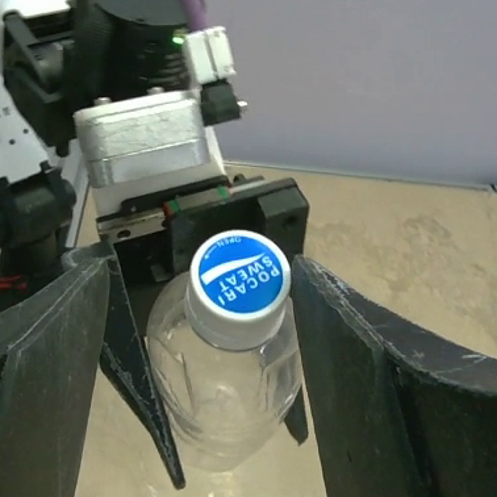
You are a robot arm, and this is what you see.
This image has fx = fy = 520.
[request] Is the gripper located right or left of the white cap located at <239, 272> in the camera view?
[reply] left
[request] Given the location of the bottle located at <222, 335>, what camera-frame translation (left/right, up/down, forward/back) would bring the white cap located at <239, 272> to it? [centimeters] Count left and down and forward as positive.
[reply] (0.5, 1.8, 0.1)
